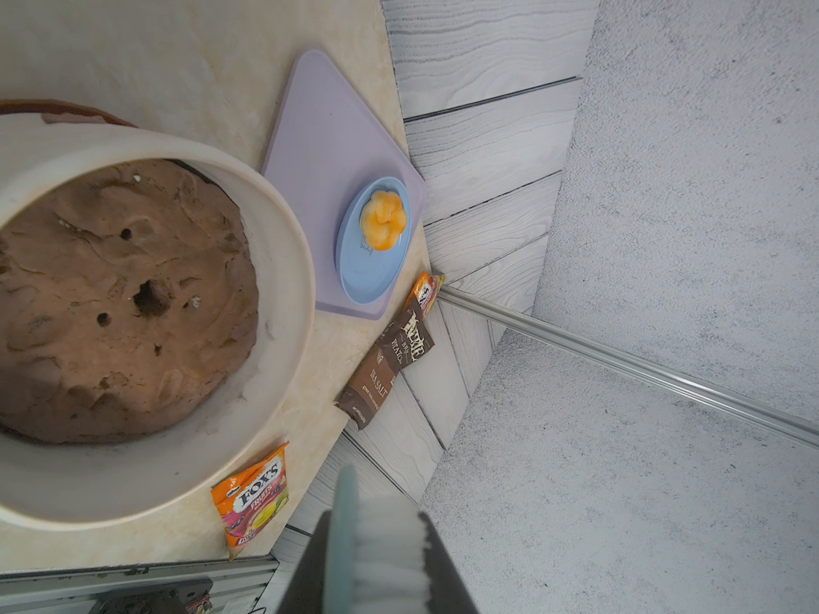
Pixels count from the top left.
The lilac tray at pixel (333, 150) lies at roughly 452mm from the camera.
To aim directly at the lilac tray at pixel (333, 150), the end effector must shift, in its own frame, up.
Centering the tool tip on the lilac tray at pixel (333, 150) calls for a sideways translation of 37mm to the left.
